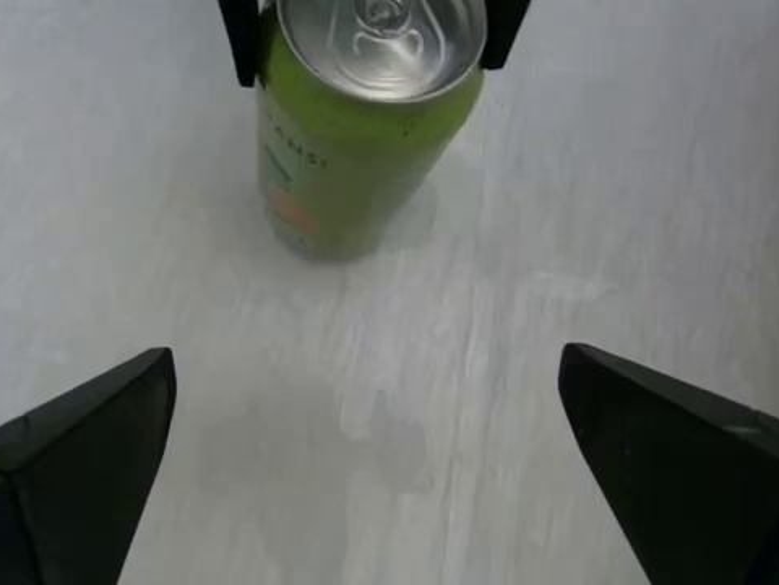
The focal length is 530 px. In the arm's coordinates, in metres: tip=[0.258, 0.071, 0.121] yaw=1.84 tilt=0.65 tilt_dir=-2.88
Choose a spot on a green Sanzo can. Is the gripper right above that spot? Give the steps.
Green Sanzo can: pixel (369, 72)
Where the gripper would land: (344, 418)
Offset right in the image ≈ 0.001 m
Offset up in the image ≈ 0.076 m
Image right, in the arm's axes = (cos(yaw), sin(yaw)) = (cos(1.84), sin(1.84)) = (-0.266, 0.964)
Image up, in the arm's axes = (-sin(yaw), cos(yaw)) = (-0.964, -0.266)
Move = offset right × image right + offset up × image up = 0.001 × (-0.266, 0.964) + 0.076 × (-0.964, -0.266) = (-0.074, -0.019) m
Goal = tip + move = (0.258, 0.071) + (-0.074, -0.019) = (0.184, 0.052) m
Distance to move = √((-0.074)² + (-0.019)²) = 0.076 m
Lined up (within 0.02 m)? 0.076 ≥ 0.02, so no
